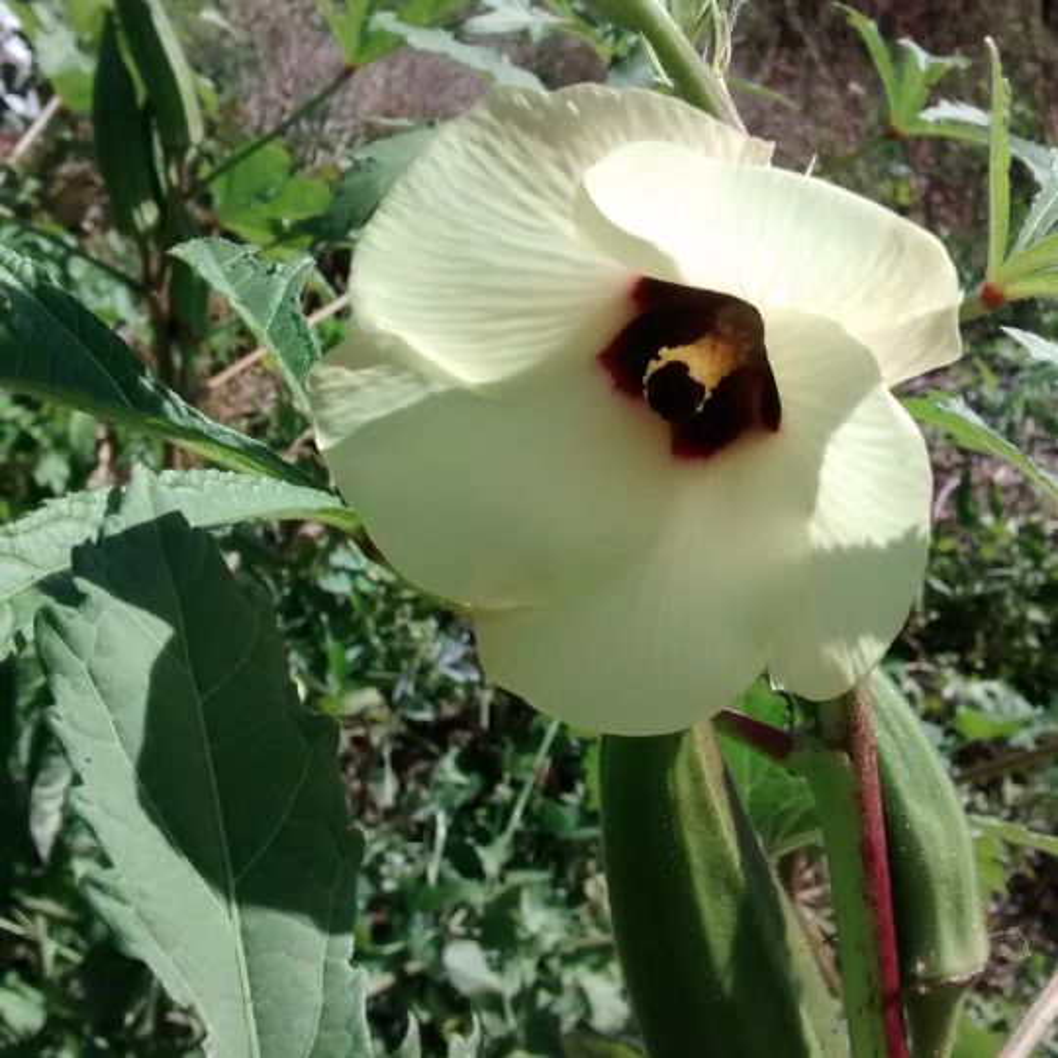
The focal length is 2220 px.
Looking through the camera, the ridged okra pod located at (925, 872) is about 11.6 inches away.
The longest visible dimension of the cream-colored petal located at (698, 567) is 2.2 inches.
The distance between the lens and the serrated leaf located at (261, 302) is 12.9 inches.
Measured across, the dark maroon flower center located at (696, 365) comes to 1.0 inches.
